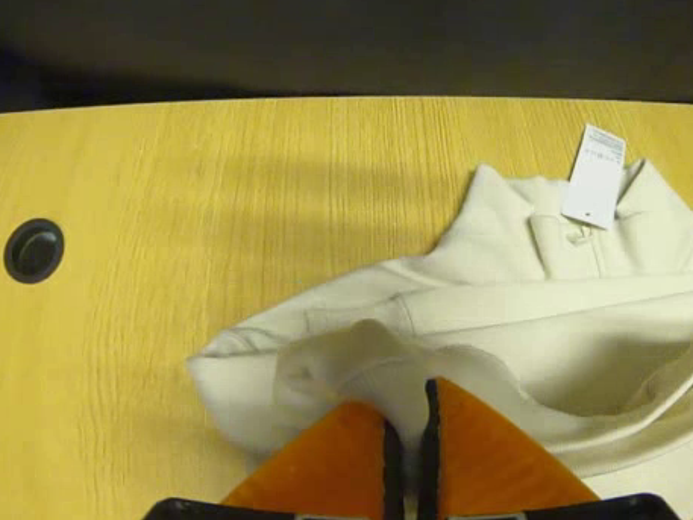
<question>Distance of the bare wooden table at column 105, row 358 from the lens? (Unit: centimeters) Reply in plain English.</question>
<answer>29.9cm.</answer>
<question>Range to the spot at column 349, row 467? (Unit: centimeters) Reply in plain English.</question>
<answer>About 10.2cm.</answer>
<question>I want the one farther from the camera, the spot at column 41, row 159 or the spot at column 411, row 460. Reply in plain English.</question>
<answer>The spot at column 41, row 159 is further away.</answer>
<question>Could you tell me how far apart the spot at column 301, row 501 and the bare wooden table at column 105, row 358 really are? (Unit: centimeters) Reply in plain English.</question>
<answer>Around 26.2cm, point to point.</answer>
